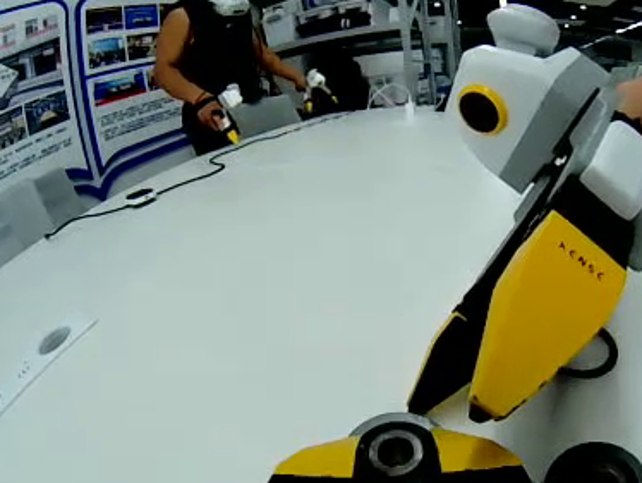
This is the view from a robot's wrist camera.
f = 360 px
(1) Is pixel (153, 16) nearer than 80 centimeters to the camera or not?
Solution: nope
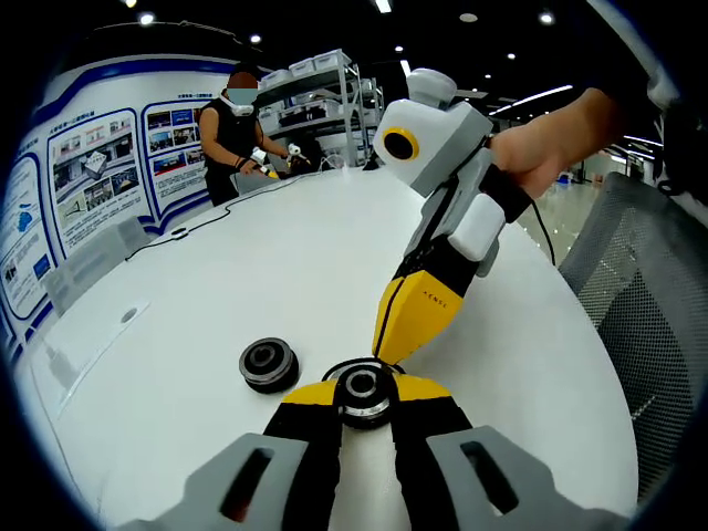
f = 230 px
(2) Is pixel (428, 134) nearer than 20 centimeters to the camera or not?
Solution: yep
